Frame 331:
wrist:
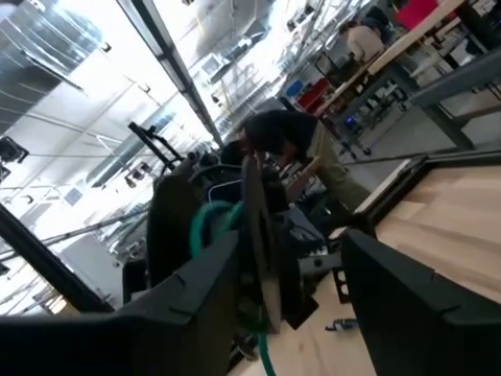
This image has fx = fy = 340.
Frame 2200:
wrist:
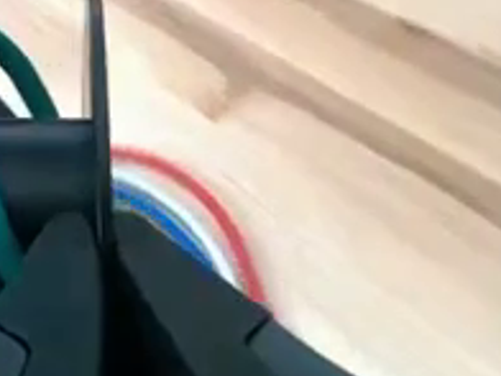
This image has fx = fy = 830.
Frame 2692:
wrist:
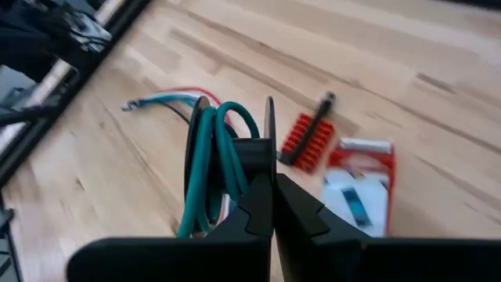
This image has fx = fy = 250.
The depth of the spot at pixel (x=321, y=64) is 0.3 metres.
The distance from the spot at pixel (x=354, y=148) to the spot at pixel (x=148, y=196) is 0.3 metres.
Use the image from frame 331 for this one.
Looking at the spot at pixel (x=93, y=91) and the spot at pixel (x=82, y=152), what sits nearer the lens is the spot at pixel (x=93, y=91).
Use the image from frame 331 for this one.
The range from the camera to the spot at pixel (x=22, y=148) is 3.4 metres.
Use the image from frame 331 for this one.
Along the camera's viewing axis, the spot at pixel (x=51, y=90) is 2.9 metres out.
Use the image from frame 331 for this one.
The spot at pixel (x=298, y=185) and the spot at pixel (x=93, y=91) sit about 2.6 metres from each other.
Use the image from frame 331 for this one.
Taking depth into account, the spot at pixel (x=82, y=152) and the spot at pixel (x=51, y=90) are 1.7 metres apart.
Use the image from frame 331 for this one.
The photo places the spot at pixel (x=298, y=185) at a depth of 2.2 metres.
